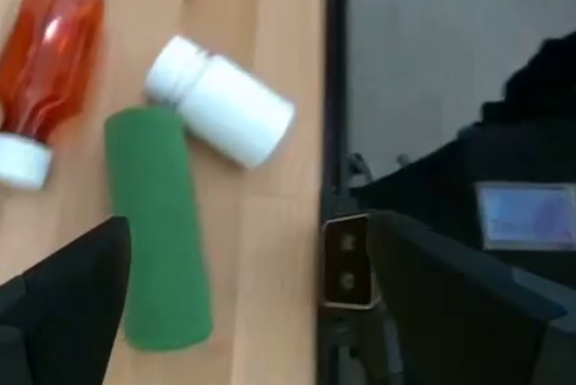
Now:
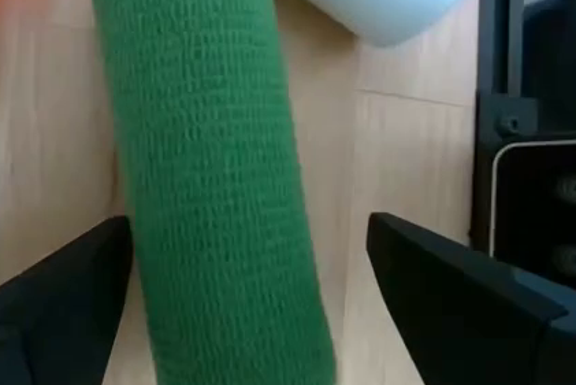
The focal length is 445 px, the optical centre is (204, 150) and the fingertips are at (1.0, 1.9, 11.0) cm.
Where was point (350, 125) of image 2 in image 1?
[240, 213]
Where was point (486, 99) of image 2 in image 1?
[323, 196]
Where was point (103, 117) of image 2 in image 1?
[105, 200]
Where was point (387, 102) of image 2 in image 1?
[261, 199]
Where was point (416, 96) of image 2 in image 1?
[280, 195]
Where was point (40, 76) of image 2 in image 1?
[76, 180]
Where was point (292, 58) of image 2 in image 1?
[206, 175]
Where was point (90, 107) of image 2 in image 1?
[99, 195]
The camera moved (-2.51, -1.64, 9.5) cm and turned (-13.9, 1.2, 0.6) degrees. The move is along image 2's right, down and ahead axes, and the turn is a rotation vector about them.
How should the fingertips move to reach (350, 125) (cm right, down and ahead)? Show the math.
In image 1: (240, 213)
Lens distortion: small
Without the rotation = (240, 213) rotated by (13.9, -1.2, -0.6) degrees = (231, 104)
Disparity in x = 231 - 350 = -119 px
Pixels from centre = 231 - 204 = 27 px
Depth = (focal length * move right - pixels from centre * move ahead) / disparity = (445 * (-2.51) - 27 * 9.5) / (-119) = (-1116.95 - 256.5) / (-119) = -1373.45 / (-119) = 11.5 cm
Right of the camera = (x - centre x) * depth / focal length = (350 - 204) * 11.5 / 445 = 3.8 cm
Down from the camera = (y - centre y) * depth / focal length = (125 - 150) * 11.5 / 445 = -0.6 cm
Offset = (right, down, depth) - fingertips = (3.8, -0.6, 11.5) - (1.0, 1.9, 11.0) = (2.8, -2.5, 0.5) cm
Would closing now pinch that exact spot? no
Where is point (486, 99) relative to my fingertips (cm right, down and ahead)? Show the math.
In image 1: (323, 196)
Lens distortion: small
Without the rotation = (323, 196) rotated by (13.9, -1.2, -0.6) degrees = (313, 86)
Disparity in x = 313 - 486 = -173 px
Pixels from centre = 313 - 204 = 109 px
Depth = (focal length * move right - pixels from centre * move ahead) / disparity = (445 * (-2.51) - 109 * 9.5) / (-173) = (-1116.95 - 1035.5) / (-173) = -2152.45 / (-173) = 12.4 cm
Right of the camera = (x - centre x) * depth / focal length = (486 - 204) * 12.4 / 445 = 7.9 cm
Down from the camera = (y - centre y) * depth / focal length = (99 - 150) * 12.4 / 445 = -1.4 cm
Offset = (right, down, depth) - fingertips = (7.9, -1.4, 12.4) - (1.0, 1.9, 11.0) = (6.9, -3.3, 1.4) cm
Would closing now pinch that exact spot? no
